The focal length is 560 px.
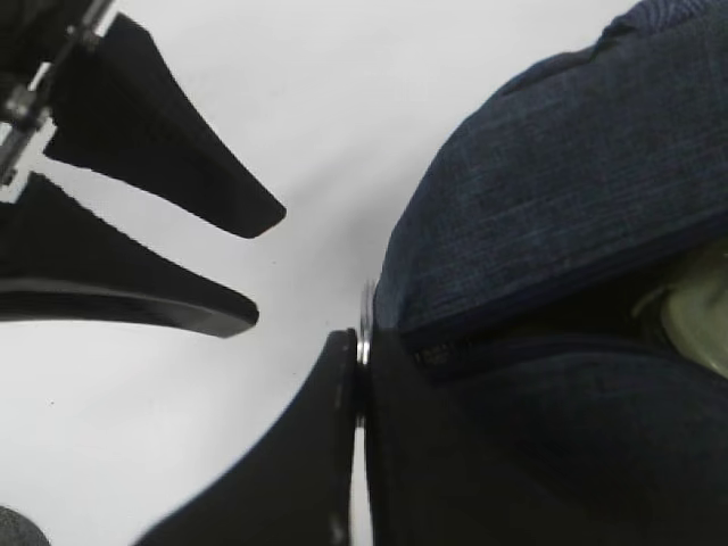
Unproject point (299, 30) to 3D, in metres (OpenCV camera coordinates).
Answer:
(-0.058, -0.192, 0.484)

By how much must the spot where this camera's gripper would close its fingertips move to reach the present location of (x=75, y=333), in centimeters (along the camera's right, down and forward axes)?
(-17.2, 2.3, 21.4)

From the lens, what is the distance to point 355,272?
33.8cm

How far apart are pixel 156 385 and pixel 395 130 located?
0.23 metres

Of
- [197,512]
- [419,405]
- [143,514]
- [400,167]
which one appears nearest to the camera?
[197,512]

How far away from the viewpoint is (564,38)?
0.45 m

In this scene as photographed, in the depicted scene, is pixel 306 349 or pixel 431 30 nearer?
pixel 306 349

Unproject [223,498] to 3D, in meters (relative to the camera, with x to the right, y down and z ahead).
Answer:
(-0.016, 0.028, 0.065)

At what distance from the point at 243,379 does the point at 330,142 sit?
182 millimetres

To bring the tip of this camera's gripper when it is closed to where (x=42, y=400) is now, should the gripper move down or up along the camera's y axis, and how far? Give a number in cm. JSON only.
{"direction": "down", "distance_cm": 5.8}

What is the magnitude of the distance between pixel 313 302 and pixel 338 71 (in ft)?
0.69

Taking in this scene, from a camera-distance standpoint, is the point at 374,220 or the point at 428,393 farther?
the point at 374,220

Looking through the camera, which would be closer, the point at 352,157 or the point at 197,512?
the point at 197,512

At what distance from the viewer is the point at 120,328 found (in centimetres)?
33.5

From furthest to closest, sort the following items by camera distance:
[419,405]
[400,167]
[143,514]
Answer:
[400,167]
[143,514]
[419,405]

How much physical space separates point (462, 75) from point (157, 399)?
0.31 m

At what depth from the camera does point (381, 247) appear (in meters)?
0.35

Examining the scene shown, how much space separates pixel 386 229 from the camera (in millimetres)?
355

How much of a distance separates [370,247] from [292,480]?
282mm

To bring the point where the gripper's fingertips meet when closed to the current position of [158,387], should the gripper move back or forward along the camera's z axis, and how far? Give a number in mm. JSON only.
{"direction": "forward", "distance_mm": 190}

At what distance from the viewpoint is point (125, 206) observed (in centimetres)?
38.5

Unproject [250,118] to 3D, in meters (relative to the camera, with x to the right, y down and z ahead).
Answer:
(-0.088, -0.101, 0.425)

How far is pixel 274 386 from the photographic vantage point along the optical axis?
30.4cm

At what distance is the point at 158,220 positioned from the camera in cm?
37.5

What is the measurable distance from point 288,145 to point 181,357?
0.17m

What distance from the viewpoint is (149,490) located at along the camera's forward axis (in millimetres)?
284

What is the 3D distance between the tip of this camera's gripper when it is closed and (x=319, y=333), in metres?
0.20
